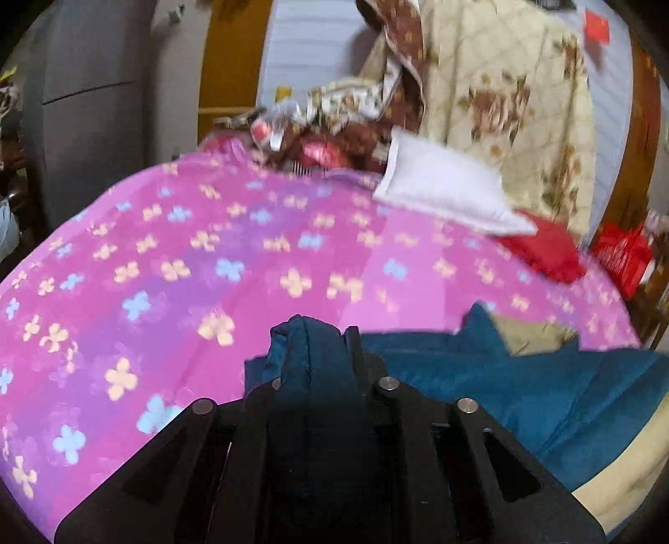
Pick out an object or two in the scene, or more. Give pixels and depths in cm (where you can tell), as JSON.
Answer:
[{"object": "red cushion", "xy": [544, 251], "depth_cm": 46.3}, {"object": "white pillow", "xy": [443, 184], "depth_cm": 57.6}, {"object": "grey cabinet", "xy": [84, 117]}, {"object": "beige flowered quilt", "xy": [510, 105], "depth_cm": 58.3}, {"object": "large dark blue padded garment", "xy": [502, 389]}, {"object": "pink flowered cover", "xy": [176, 268], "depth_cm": 27.8}]

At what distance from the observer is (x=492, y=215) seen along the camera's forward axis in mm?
532

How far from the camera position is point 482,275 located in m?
0.38

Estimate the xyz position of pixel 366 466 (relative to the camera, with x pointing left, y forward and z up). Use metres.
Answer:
(-0.009, 0.054, -0.052)

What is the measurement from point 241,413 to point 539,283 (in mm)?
575

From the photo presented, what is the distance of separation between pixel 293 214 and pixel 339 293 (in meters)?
0.20

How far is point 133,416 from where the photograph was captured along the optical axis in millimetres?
132

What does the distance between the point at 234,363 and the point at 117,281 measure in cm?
19.8

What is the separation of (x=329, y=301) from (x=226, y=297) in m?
0.11

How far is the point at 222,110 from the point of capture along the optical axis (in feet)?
3.06

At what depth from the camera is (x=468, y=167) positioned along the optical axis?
0.64m

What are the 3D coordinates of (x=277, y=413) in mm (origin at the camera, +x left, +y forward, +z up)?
(17, 70, -43)

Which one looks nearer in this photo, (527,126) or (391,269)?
(391,269)

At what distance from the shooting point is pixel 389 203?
55.1 centimetres

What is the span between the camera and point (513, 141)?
66.7 centimetres

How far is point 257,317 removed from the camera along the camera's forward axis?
0.799 feet

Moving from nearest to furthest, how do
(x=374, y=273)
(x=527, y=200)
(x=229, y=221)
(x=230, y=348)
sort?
1. (x=230, y=348)
2. (x=374, y=273)
3. (x=229, y=221)
4. (x=527, y=200)

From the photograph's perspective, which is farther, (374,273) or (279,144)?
(279,144)
